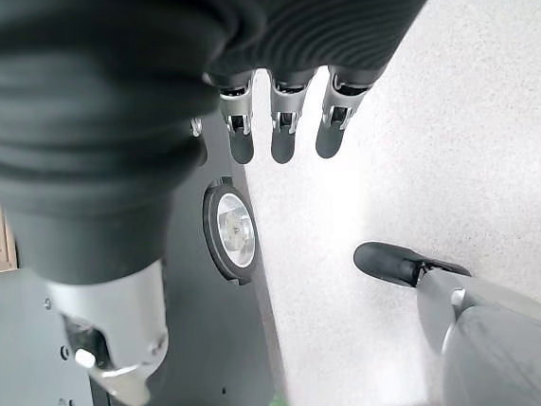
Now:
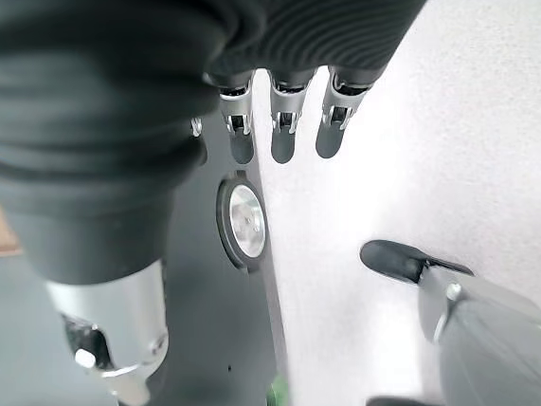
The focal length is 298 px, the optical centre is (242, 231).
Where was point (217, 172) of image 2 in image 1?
[201, 179]
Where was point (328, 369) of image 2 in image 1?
[328, 382]
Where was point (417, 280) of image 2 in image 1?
[414, 283]
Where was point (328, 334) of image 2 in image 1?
[325, 345]
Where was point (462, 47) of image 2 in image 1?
[441, 47]
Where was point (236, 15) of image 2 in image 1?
on the gripper
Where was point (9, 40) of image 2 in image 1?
on the gripper
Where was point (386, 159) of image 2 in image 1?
[373, 161]
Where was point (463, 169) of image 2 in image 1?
[451, 166]
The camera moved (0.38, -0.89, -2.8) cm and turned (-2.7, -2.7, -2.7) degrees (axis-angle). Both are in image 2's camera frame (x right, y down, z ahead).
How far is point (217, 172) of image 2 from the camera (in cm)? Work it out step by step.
In image 1: (201, 179)
Lens distortion: small
With the camera's turn undone = (201, 179) rotated by (2.7, 2.7, 2.7) degrees = (218, 163)
Shift in y = 163 − 172 = -9 px, too small to triangulate
Depth ≈ 51.9 cm
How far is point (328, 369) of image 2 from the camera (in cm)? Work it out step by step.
In image 1: (328, 382)
Lens distortion: small
With the camera's turn undone = (328, 382) rotated by (2.7, 2.7, 2.7) degrees = (334, 371)
Shift in x = 334 − 328 = 6 px, too small to triangulate
Depth ≈ 61.7 cm
